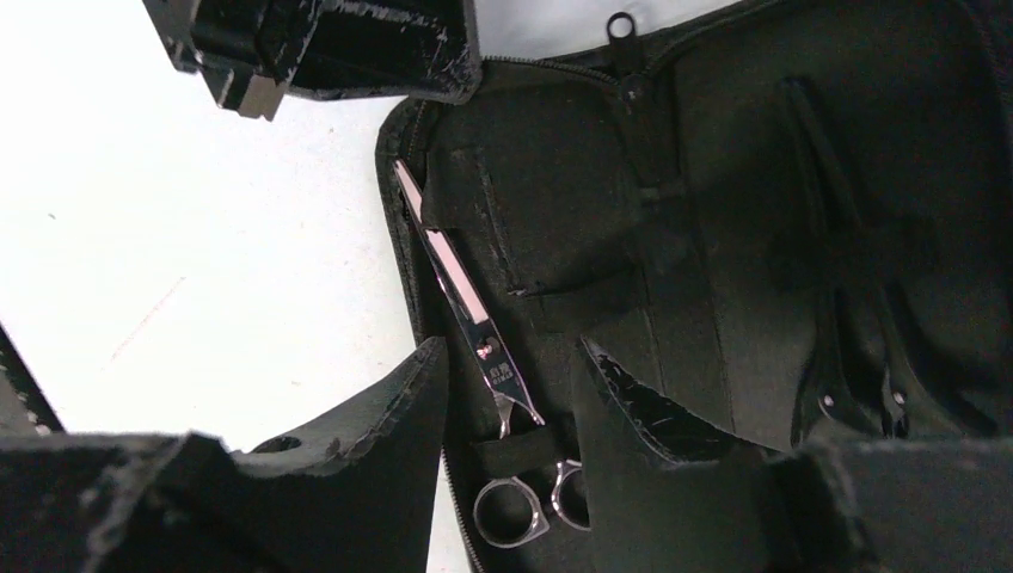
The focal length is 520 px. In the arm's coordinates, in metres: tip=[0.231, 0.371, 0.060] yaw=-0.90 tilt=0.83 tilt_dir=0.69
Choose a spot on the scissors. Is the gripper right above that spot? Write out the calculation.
Scissors: at (478, 322)
Where the gripper would land: (511, 331)
Gap right in the picture: about -0.012 m
Gap up in the picture: about 0.003 m
Picture right, in the arm's axes = (cos(yaw), sin(yaw)) = (cos(-0.90), sin(-0.90)) = (0.622, -0.783)
Picture up, in the arm's axes = (-sin(yaw), cos(yaw)) = (0.783, 0.622)
Move = gap right * picture right + gap up * picture up = -0.012 * (0.622, -0.783) + 0.003 * (0.783, 0.622) = (-0.005, 0.011) m
New position = tip + move = (0.231, 0.371) + (-0.005, 0.011) = (0.226, 0.382) m
Length of the move = sqrt((-0.005)^2 + 0.011^2) = 0.012 m
Lined up (within 0.02 m)? 0.012 < 0.02, so yes
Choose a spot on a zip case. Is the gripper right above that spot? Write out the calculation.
Zip case: at (717, 239)
Where the gripper would land: (511, 331)
Gap right in the picture: about 0.070 m
Gap up in the picture: about 0.032 m
Picture right, in the arm's axes = (cos(yaw), sin(yaw)) = (cos(-0.90), sin(-0.90)) = (0.622, -0.783)
Picture up, in the arm's axes = (-sin(yaw), cos(yaw)) = (0.783, 0.622)
Move = gap right * picture right + gap up * picture up = 0.070 * (0.622, -0.783) + 0.032 * (0.783, 0.622) = (0.069, -0.035) m
New position = tip + move = (0.231, 0.371) + (0.069, -0.035) = (0.300, 0.336) m
Length of the move = sqrt(0.069^2 + (-0.035)^2) = 0.077 m
Lined up (within 0.02 m)? 0.077 >= 0.02, so no
